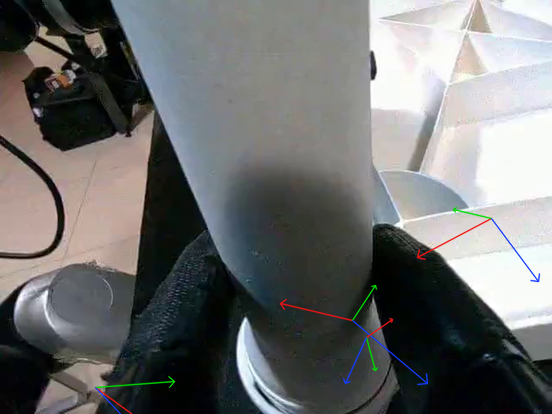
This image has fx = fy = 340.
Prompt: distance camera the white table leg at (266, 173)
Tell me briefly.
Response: About 62 mm from the camera.

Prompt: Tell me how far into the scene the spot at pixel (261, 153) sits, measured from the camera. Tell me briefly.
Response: Maybe 60 mm.

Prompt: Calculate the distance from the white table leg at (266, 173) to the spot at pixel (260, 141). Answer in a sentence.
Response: My estimate is 6 mm.

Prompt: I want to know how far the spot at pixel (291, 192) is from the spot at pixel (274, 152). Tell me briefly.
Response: Around 9 mm.

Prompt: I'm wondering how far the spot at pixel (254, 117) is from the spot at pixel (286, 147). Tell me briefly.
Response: Around 8 mm.

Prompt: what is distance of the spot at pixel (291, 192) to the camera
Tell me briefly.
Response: 65 mm.

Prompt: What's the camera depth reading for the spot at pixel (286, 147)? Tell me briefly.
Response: Around 60 mm.

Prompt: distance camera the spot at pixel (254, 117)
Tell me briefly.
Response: About 56 mm from the camera.

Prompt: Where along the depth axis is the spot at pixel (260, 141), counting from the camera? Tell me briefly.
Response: Around 59 mm.

